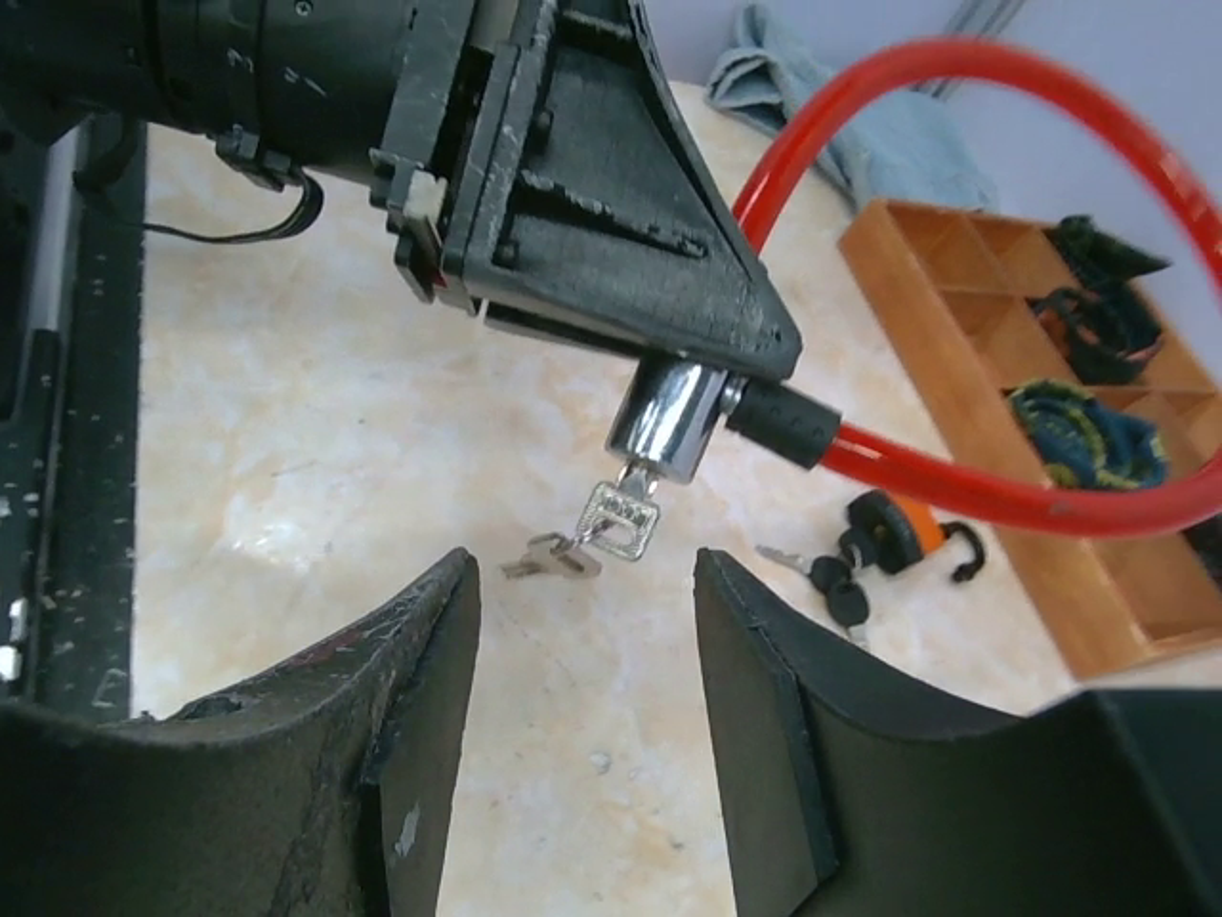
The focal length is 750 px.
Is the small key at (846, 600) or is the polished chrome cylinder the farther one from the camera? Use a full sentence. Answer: In this photo, of the small key at (846, 600) and the polished chrome cylinder, the more distant one is the small key.
